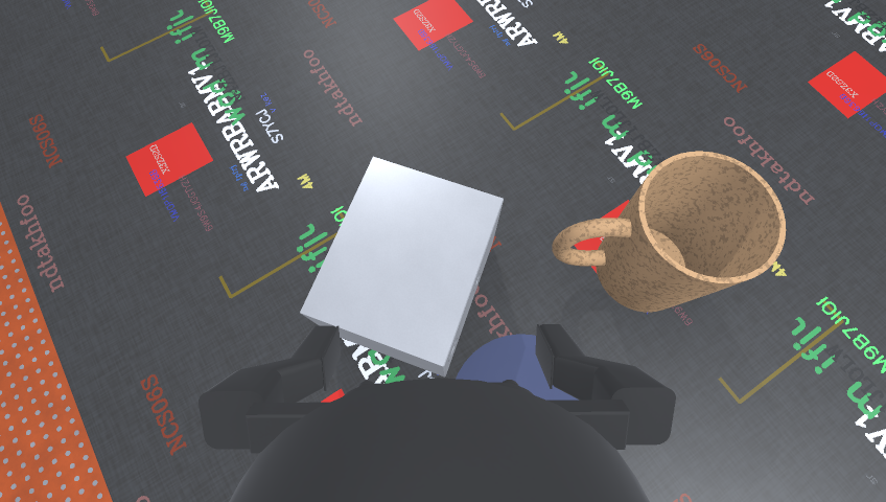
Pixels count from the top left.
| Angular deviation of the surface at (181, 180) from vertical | 90° |
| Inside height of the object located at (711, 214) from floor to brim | 86 millimeters |
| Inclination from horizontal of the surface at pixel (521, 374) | 0° |
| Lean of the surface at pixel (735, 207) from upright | 3° |
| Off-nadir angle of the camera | 19° |
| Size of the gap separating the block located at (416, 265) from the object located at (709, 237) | 34 millimeters |
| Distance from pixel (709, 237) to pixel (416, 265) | 180 millimeters |
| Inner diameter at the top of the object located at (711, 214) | 65 millimeters |
